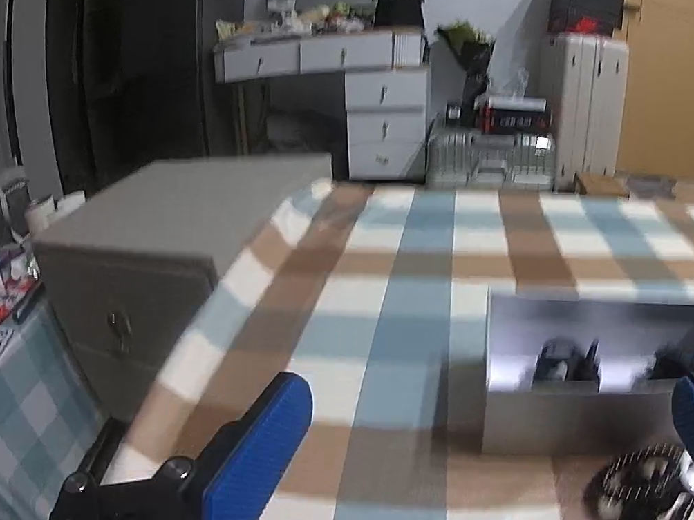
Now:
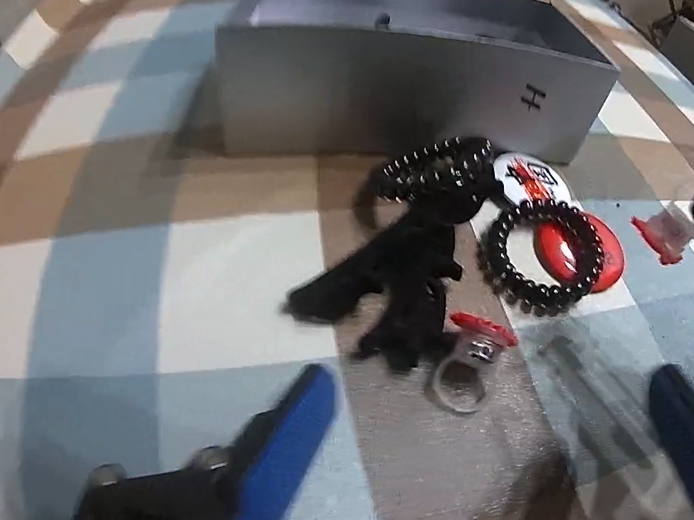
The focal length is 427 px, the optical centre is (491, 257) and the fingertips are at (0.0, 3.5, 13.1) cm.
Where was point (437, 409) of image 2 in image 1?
out of view
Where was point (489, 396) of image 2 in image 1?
out of view
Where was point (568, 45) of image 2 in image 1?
out of view
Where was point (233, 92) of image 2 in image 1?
[489, 423]
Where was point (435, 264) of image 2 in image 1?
out of view
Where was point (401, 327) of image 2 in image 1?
out of view
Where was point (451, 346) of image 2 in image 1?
out of view
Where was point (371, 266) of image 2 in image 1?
out of view
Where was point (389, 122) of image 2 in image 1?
[603, 434]
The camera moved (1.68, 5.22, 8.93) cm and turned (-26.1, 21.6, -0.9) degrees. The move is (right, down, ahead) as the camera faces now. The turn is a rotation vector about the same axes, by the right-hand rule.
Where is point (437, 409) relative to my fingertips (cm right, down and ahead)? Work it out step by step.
Match in image 1: out of view, so can't triangulate
Depth ≈ 12.9 cm
Right of the camera ≈ -1.7 cm
Down from the camera ≈ 4.8 cm
Offset = (right, down, depth) - fingertips = (-1.7, 4.8, 12.9) - (0.0, 3.5, 13.1) = (-1.7, 1.3, -0.2) cm
If I closed now, would that point be between the fingertips? maybe
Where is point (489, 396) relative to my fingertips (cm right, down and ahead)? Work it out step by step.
Match in image 1: out of view, so can't triangulate
Depth ≈ 13.7 cm
Right of the camera = (x - centre x) × depth / focal length = (489 - 491) × 13.7 / 427 = -0.1 cm
Down from the camera = (y - centre y) × depth / focal length = (396 - 257) × 13.7 / 427 = 4.5 cm
Offset = (right, down, depth) - fingertips = (-0.1, 4.5, 13.7) - (0.0, 3.5, 13.1) = (-0.1, 1.0, 0.6) cm
If I closed now, would that point be between the fingertips? maybe
